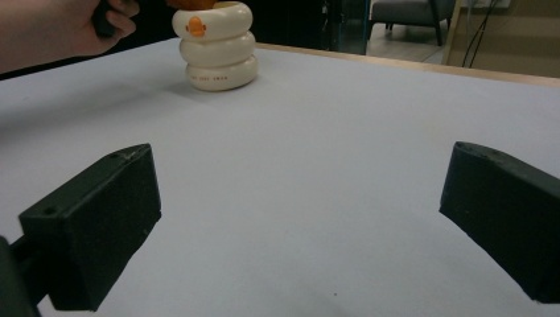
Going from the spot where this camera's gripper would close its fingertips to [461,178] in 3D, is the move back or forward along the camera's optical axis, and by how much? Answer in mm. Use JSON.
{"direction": "back", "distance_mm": 26}

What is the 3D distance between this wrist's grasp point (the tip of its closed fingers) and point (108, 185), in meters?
0.067

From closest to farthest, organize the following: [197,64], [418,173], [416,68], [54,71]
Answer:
[418,173] < [197,64] < [416,68] < [54,71]

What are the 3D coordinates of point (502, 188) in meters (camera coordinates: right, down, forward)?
(0.057, 0.008, 0.073)

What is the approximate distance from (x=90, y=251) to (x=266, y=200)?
0.488 ft

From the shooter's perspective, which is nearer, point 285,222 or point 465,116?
point 285,222

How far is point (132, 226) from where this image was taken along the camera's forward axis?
0.076 meters

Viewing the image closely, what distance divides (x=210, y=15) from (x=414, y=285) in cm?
33.5

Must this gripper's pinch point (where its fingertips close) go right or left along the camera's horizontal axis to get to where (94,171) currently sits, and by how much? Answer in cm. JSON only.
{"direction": "left", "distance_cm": 5.5}

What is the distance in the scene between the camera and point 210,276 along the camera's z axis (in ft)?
0.520

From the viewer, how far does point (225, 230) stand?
186 mm

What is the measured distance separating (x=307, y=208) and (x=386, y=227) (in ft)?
0.170

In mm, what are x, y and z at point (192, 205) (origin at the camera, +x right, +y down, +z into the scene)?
(-63, 34, 209)

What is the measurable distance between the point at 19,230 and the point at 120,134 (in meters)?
0.135

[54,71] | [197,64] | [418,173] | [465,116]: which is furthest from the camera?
[54,71]

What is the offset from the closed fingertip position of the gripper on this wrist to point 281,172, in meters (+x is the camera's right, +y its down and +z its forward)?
(-0.007, 0.005, 0.119)

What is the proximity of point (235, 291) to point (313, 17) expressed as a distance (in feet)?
5.192

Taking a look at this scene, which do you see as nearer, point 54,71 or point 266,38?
point 54,71

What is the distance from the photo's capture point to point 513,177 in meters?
0.070

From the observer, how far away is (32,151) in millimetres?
294

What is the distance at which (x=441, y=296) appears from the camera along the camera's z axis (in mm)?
138

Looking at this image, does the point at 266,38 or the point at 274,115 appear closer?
the point at 274,115

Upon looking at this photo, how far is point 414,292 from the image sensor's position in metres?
0.141

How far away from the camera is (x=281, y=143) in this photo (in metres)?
0.268

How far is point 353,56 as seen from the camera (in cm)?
51.1

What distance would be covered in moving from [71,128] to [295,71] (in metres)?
0.300

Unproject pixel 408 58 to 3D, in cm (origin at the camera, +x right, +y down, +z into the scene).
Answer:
(123.3, -94.9, 272.5)
